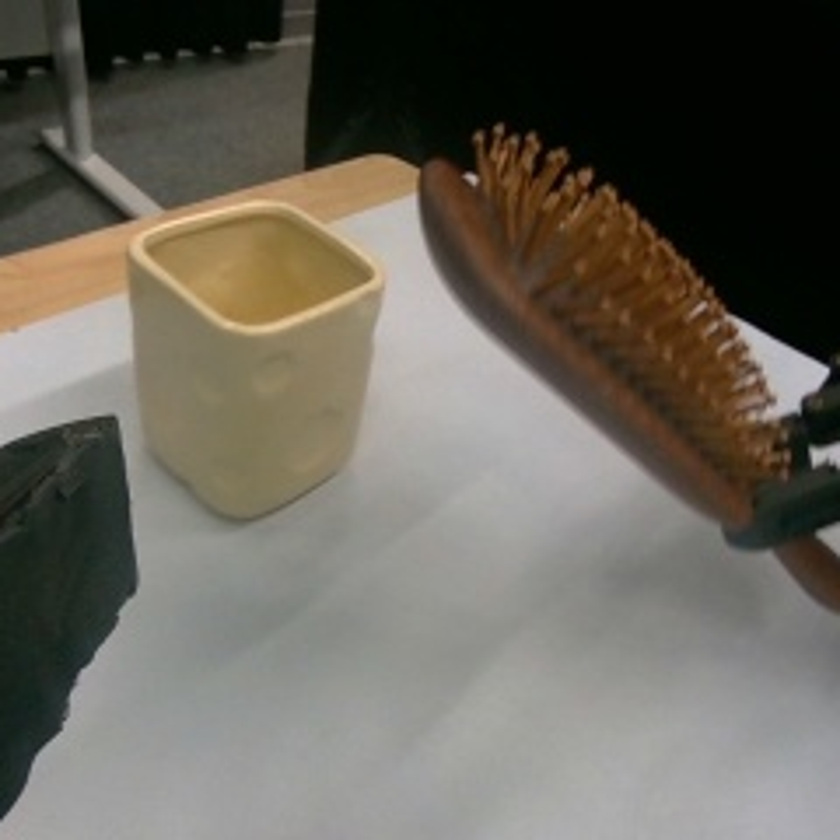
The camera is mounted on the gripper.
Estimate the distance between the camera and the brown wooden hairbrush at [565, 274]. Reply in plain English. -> In this image, the depth of the brown wooden hairbrush at [565, 274] is roughly 19.3 cm.
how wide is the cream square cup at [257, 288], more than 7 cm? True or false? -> true
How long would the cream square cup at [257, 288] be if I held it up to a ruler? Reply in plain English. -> The actual length of the cream square cup at [257, 288] is close to 13.8 cm.
